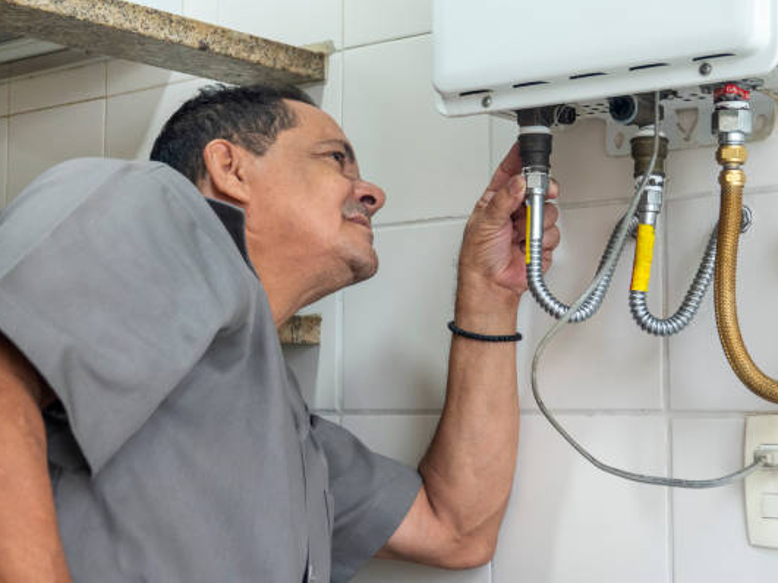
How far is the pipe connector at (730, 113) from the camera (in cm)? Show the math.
Edge pixels: (732, 83), (732, 144)
Real size: about 5.3 cm
Apparent size = 144 - 83 = 61 px
Focal length: about 1130 px
Depth = focal length * real size / apparent size = 1130 * 5.3 / 61 = 98.2 cm
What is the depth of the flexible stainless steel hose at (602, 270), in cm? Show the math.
Edge pixels: (540, 194), (541, 308)
Real size: about 10.6 cm
Apparent size = sqrt((541 - 540)^2 + (308 - 194)^2) = 114 px
Depth = focal length * real size / apparent size = 1130 * 10.6 / 114 = 105.1 cm
